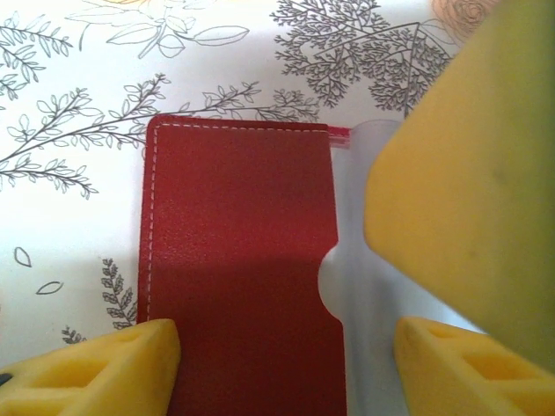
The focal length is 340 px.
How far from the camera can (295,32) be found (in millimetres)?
132

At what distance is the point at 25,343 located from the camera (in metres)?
0.09

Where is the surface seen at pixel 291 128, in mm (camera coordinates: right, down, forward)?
(5, -26, 114)

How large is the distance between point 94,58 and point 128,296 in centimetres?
8.2

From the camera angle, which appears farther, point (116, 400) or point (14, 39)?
point (14, 39)

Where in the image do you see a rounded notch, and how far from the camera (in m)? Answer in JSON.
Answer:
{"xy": [332, 280], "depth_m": 0.105}

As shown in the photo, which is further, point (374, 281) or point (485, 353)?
point (374, 281)

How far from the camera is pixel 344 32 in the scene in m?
0.14

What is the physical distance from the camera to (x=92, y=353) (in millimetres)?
69

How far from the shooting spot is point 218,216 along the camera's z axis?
10.4cm

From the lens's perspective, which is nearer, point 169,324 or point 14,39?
point 169,324

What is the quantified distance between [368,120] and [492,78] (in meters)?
0.10

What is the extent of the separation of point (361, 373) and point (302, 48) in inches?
4.50

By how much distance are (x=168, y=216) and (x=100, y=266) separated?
0.96 inches

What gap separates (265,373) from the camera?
9.5cm

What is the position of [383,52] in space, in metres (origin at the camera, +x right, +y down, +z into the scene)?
(0.042, -0.062, 0.135)

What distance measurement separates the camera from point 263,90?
12.3 centimetres

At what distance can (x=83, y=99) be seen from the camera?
113mm
